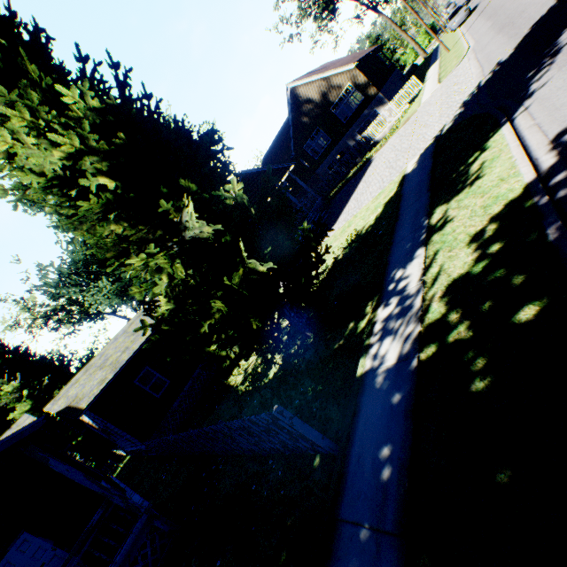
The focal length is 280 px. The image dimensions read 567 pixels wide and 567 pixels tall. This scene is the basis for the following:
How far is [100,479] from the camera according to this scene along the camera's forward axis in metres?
10.8

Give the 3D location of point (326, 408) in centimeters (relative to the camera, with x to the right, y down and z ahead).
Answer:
(85, 249, 564)

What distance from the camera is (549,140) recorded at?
530 cm

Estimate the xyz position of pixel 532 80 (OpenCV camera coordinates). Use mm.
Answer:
(6598, -5379, 7500)

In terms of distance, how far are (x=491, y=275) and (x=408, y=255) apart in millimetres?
2547

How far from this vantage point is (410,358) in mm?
4457

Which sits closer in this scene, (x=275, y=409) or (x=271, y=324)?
(x=275, y=409)

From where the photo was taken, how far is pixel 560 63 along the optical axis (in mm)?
6875

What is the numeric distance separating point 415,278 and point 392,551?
4355 millimetres

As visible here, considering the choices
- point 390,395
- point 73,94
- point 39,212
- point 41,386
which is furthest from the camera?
point 41,386

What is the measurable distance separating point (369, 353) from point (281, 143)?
4289 cm

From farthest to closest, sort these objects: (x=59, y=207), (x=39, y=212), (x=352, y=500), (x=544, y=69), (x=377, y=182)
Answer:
(x=39, y=212) → (x=377, y=182) → (x=544, y=69) → (x=59, y=207) → (x=352, y=500)

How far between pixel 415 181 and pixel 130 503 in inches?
498

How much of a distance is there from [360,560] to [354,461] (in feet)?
3.55

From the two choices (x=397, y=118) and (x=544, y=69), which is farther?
(x=397, y=118)

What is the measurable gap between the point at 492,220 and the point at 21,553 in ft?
52.7

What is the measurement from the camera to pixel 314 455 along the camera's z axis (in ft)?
16.3

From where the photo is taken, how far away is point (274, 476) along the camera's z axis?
5617 millimetres

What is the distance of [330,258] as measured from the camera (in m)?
12.8

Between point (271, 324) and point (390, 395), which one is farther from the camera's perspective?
point (271, 324)

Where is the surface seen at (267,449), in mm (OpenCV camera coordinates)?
(-324, 3477, 5934)

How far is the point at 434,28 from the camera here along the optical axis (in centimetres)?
6175

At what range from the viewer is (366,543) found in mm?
3168
